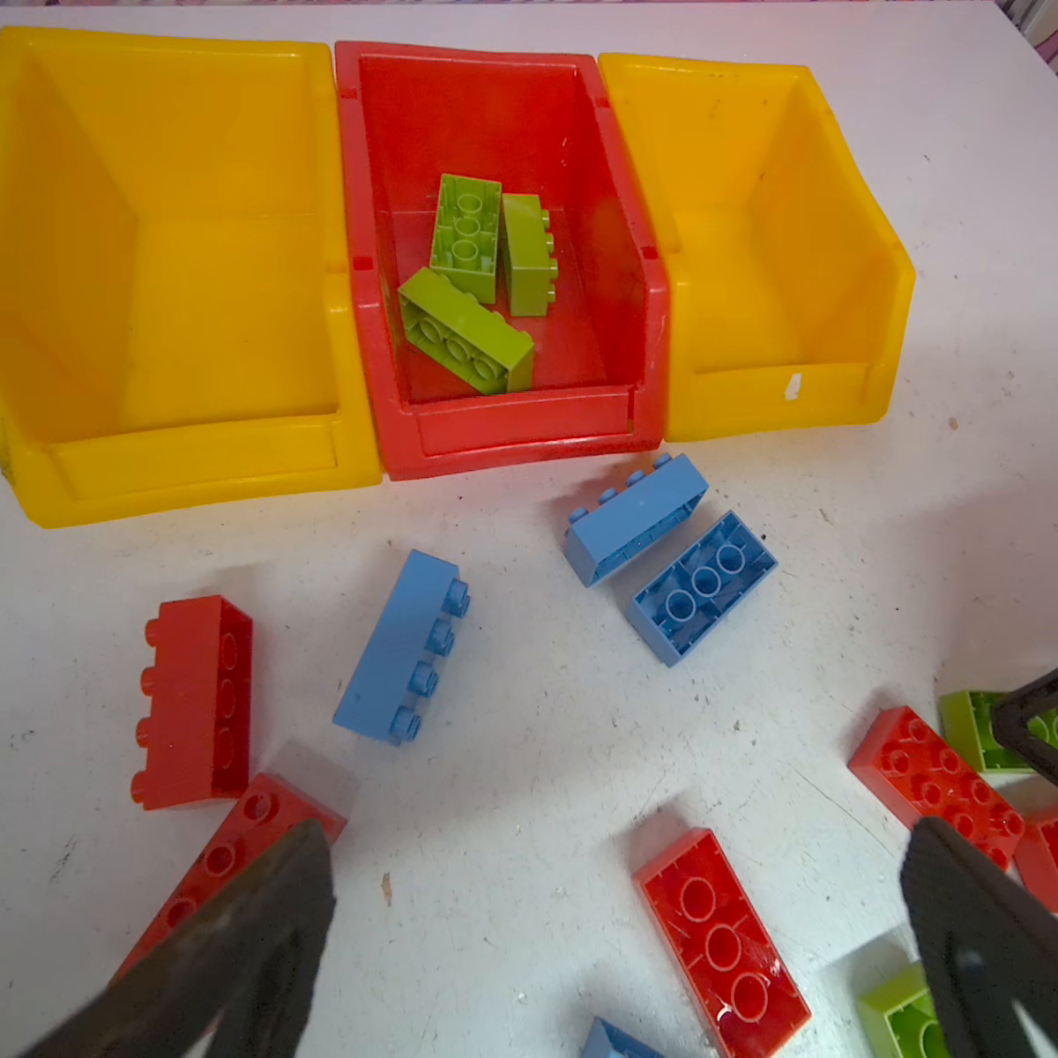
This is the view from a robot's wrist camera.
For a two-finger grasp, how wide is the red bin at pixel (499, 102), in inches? Looks like 4.7 in.
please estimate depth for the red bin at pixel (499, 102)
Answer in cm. 29.1 cm or so.
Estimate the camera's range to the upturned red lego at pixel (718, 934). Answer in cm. It's roughly 20.8 cm from the lens.
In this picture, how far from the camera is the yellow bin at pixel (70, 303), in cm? That's 23.7 cm.
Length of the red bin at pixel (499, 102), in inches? Maybe 7.2 in.
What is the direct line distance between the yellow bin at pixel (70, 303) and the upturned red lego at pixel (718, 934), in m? They're about 0.336 m apart.
